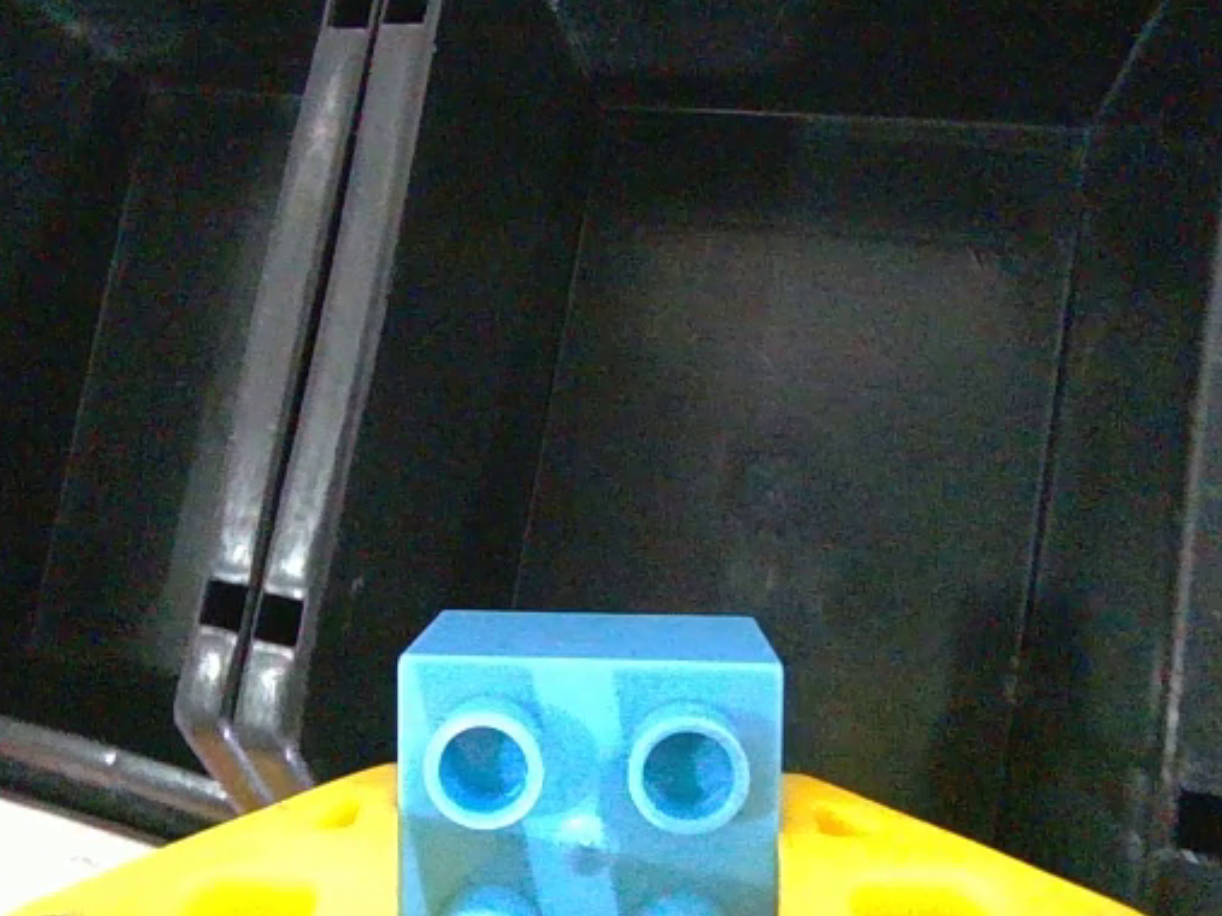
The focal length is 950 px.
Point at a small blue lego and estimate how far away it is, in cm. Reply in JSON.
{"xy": [586, 818], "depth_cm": 6.9}
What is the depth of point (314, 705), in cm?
12.7
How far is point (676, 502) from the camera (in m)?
0.19
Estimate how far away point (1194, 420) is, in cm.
10.2
